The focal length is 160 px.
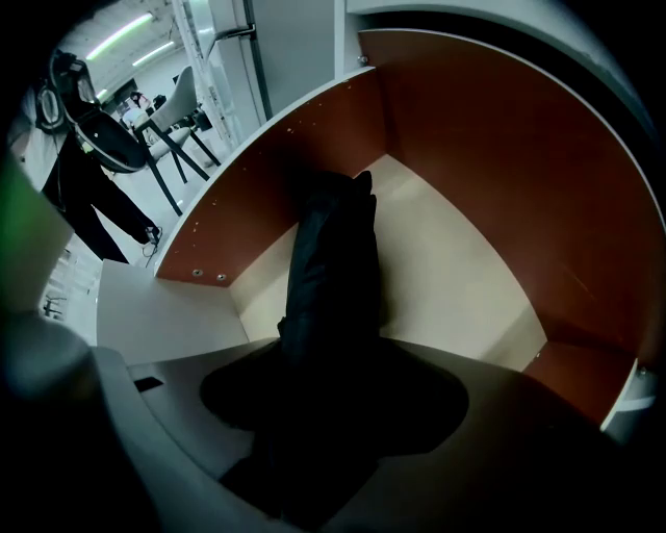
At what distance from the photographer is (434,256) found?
12.3 centimetres

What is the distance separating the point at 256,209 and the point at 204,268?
0.284 ft

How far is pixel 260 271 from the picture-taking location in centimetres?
17.6

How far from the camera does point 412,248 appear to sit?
13.0 cm

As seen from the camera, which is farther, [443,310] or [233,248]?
[233,248]

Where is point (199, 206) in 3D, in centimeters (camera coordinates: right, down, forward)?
(-9.9, -4.3, 9.2)

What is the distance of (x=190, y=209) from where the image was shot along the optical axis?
0.298 feet

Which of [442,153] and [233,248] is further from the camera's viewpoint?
[233,248]

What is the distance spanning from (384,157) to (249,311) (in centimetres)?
23.8

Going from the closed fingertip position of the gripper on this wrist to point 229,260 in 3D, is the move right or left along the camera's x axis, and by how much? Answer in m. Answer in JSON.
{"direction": "left", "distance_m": 0.106}

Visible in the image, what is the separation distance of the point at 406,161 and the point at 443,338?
0.564ft

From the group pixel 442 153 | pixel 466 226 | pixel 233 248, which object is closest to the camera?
pixel 442 153

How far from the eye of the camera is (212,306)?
0.153 m

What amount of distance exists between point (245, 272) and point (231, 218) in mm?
86

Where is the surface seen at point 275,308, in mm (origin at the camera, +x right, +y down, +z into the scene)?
(-62, 47, 162)

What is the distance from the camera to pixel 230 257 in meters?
0.153

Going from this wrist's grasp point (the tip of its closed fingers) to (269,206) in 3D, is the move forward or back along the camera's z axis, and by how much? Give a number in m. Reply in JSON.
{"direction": "forward", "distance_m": 0.025}

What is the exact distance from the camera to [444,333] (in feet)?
0.359

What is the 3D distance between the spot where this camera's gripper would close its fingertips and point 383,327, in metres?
0.055

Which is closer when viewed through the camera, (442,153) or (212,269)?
(442,153)

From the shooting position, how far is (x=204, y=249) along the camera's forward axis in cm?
12.3

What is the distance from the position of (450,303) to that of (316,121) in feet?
0.577

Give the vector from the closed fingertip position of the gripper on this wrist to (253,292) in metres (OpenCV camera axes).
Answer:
(-0.088, -0.021, 0.069)

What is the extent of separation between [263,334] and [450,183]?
0.240 m

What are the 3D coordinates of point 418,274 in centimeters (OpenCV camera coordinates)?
(7.4, 0.8, 12.5)

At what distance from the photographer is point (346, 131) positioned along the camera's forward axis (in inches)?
4.24

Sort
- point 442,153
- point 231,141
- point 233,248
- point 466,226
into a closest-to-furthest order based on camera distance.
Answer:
point 442,153 < point 466,226 < point 233,248 < point 231,141
